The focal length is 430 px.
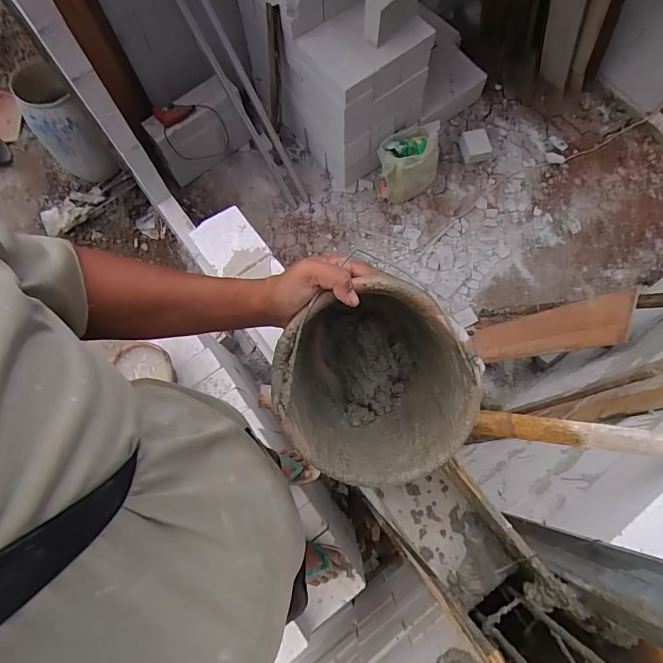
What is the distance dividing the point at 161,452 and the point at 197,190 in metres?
2.545

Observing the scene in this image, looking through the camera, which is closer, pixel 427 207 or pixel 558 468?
pixel 558 468

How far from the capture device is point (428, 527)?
0.616m

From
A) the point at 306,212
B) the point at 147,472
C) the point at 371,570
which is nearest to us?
the point at 147,472

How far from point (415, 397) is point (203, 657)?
391 millimetres

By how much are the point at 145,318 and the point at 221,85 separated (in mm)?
2152

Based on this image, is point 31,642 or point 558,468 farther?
point 558,468

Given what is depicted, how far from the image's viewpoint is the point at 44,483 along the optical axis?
0.726 feet

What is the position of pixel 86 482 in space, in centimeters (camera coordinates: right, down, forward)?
(-13.6, 8.4, 24.1)

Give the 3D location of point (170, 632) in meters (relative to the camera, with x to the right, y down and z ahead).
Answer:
(-0.106, 0.198, 0.285)

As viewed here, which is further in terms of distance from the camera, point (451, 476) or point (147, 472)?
point (451, 476)

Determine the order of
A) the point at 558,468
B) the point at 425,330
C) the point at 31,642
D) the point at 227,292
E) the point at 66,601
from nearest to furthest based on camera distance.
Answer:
the point at 31,642 < the point at 66,601 < the point at 227,292 < the point at 425,330 < the point at 558,468

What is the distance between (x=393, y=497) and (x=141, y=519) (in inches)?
16.33

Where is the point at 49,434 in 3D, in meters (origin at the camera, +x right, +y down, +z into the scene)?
(-0.150, 0.055, 0.232)

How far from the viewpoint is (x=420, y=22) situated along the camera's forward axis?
6.754 feet

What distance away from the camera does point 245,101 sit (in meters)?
2.300

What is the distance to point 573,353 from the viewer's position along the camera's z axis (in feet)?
7.367

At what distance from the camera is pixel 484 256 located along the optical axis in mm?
2605

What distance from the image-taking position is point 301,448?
501mm

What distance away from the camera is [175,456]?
0.377 m

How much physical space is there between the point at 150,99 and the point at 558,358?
101.83 inches

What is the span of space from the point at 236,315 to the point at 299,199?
93.37 inches

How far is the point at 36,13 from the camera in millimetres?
1315
